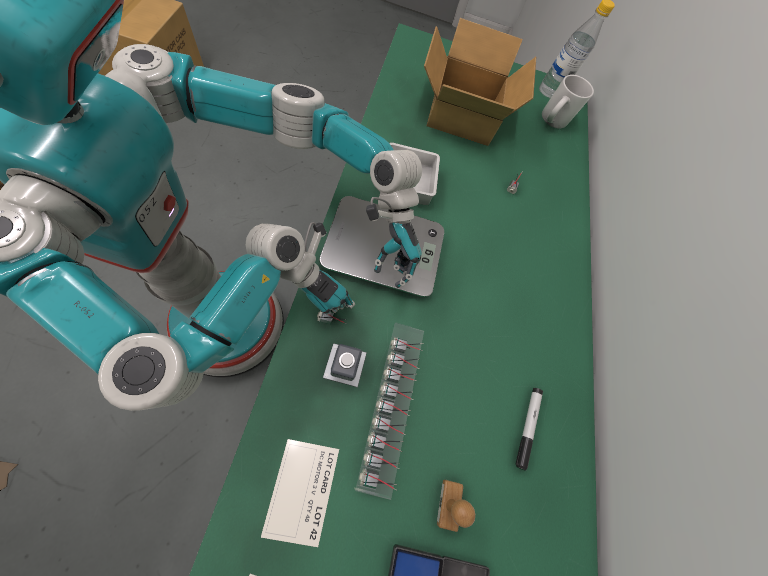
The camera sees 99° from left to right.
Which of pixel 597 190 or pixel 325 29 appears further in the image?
pixel 325 29

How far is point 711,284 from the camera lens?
0.484 meters

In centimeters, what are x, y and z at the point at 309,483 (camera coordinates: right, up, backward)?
(-11.0, -28.8, -48.8)

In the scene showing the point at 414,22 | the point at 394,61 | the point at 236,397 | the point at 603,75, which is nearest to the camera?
the point at 394,61

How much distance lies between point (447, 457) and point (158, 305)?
50.46 inches

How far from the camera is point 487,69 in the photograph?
0.801m

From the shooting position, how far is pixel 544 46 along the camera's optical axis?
4.974 ft

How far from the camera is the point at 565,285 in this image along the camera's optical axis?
69.5 centimetres

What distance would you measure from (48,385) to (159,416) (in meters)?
0.392

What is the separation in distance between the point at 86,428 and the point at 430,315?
128.3 centimetres

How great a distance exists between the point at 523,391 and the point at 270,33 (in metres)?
2.419

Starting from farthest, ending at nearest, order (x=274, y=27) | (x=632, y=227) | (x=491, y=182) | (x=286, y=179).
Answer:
(x=274, y=27) > (x=286, y=179) > (x=491, y=182) > (x=632, y=227)

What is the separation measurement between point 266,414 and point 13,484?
119.4 centimetres

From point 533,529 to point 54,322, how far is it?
693mm

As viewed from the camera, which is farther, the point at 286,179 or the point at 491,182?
the point at 286,179

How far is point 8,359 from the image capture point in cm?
116.2

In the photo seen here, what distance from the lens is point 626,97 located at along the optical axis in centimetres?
80.8

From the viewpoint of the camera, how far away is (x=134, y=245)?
1.754 ft

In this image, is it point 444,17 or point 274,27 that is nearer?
point 274,27

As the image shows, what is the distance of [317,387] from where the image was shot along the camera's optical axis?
0.540 meters

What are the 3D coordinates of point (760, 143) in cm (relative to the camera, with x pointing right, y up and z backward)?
(53.8, 20.7, -47.2)

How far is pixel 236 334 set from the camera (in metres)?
0.401

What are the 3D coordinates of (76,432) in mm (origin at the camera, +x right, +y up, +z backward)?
(-1038, -488, -1116)
